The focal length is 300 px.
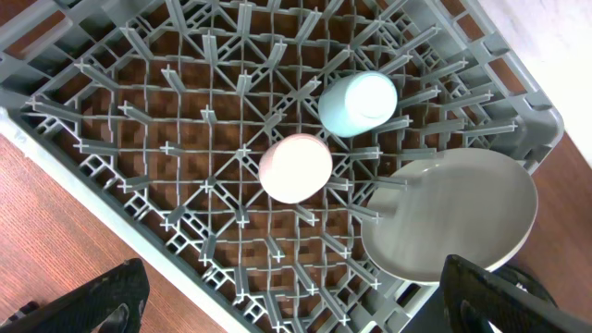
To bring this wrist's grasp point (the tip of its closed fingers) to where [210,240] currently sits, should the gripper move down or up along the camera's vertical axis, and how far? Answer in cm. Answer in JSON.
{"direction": "down", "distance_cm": 5.6}

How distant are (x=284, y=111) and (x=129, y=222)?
9.08 inches

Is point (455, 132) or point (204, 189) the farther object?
point (455, 132)

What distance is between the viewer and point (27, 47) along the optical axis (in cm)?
30.1

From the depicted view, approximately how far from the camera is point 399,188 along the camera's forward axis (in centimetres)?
40.4

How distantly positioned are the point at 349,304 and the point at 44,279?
37.9 cm

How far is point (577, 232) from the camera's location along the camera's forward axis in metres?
0.527

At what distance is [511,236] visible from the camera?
28.7 centimetres

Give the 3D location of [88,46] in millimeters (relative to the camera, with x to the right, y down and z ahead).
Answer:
(-243, -140, 346)

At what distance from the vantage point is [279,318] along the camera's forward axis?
37.2cm

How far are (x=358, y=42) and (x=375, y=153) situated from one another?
5.92 inches

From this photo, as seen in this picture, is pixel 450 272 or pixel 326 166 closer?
pixel 450 272

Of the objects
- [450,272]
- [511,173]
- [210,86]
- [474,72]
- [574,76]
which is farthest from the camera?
[574,76]

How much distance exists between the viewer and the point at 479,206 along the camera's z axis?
1.102 ft

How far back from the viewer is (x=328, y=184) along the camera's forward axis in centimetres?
39.1

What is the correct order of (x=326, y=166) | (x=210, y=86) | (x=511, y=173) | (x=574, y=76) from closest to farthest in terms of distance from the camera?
(x=326, y=166)
(x=511, y=173)
(x=210, y=86)
(x=574, y=76)

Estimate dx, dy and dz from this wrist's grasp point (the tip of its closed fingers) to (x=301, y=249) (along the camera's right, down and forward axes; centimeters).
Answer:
(0.7, 7.7, 31.2)

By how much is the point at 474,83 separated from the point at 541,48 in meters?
0.142

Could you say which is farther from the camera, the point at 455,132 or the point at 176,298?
the point at 455,132

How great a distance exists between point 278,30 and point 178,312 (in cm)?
38.8

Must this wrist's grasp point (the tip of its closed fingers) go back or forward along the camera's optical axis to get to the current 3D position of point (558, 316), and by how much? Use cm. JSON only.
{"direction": "back", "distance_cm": 3.4}

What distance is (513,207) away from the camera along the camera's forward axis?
304 mm

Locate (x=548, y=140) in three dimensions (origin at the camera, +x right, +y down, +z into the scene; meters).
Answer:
(0.328, -0.035, 0.388)

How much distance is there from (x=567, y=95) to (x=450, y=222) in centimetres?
34.4

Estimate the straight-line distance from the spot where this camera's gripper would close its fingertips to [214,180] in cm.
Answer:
29.5

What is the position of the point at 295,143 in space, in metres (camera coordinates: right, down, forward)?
(-0.001, -0.022, 0.283)

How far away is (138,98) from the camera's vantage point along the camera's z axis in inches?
14.24
